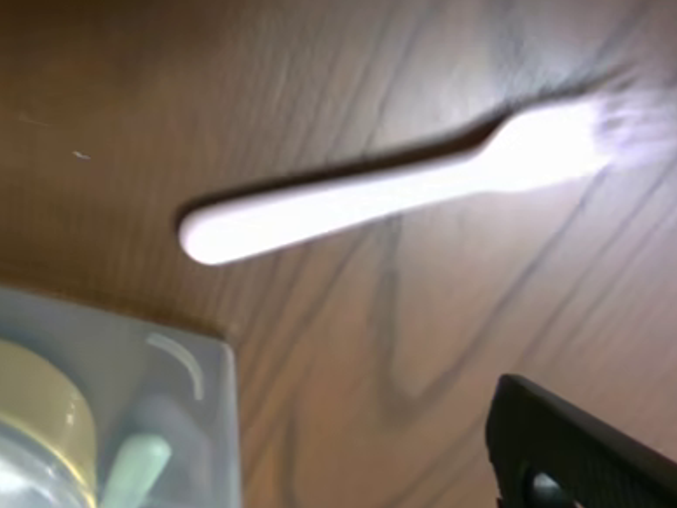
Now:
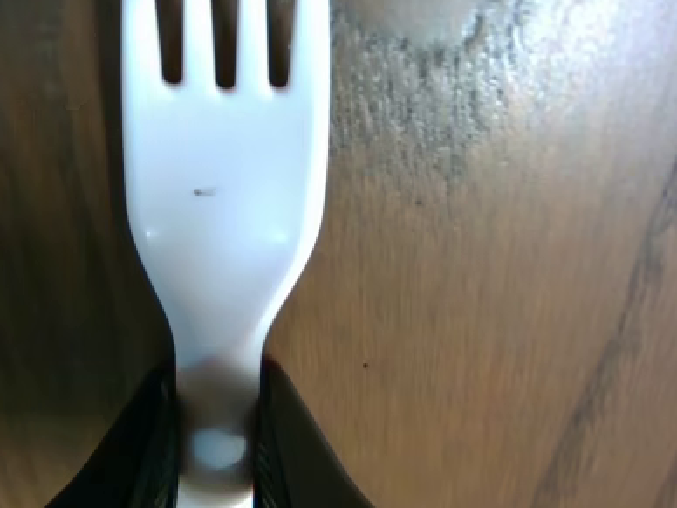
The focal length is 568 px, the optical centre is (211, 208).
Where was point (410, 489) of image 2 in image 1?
[439, 294]
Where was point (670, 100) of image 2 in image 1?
[618, 137]
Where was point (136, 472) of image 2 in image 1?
on the gripper
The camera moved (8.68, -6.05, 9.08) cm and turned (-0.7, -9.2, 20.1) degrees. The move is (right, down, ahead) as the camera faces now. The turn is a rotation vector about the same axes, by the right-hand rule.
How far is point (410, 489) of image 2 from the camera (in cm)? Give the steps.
In image 1: (439, 294)
Lens distortion: small
Without the rotation = (439, 294) rotated by (0.7, 9.2, -20.1) degrees = (568, 187)
Parallax in y = 187 - 489 = -302 px
Pixels from centre = 187 - 208 = -21 px
Depth = (focal length * move down - pixels from centre * move ahead) / parallax = (568 * (-6.05) - (-21) * 9.08) / (-302) = (-3436.4 - (-190.68)) / (-302) = -3245.72 / (-302) = 10.7 cm
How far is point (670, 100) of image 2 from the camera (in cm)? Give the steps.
In image 1: (618, 137)
Lens distortion: too large to triangulate
Depth ≈ 6.8 cm
